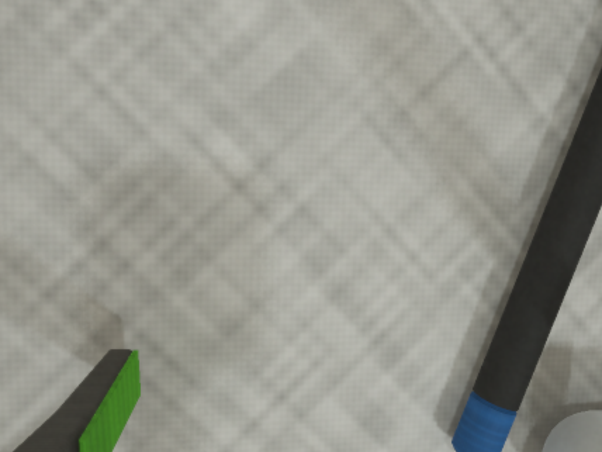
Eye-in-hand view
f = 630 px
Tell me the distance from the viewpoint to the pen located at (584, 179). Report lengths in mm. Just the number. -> 131
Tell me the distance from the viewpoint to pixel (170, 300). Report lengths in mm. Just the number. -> 130
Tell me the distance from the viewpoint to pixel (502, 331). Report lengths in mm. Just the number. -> 137
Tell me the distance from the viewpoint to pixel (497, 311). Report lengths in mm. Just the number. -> 143
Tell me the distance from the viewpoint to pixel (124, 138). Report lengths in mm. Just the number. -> 123
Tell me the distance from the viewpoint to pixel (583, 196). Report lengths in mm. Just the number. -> 131
